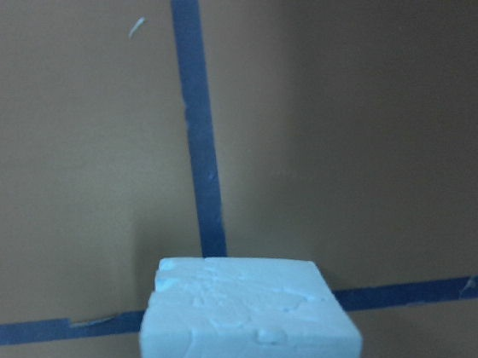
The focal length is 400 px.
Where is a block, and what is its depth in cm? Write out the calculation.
Position in the image: (241, 332)
Endpoints: (140, 333), (358, 333)
Apparent size = 358 − 140 = 218 px
Real size ≈ 5.9 cm
Depth = focal length × real size / apparent size = 400 × 5.9 / 218 = 10.8 cm
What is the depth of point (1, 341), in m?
0.170
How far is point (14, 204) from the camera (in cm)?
15.7
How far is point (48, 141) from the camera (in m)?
0.151
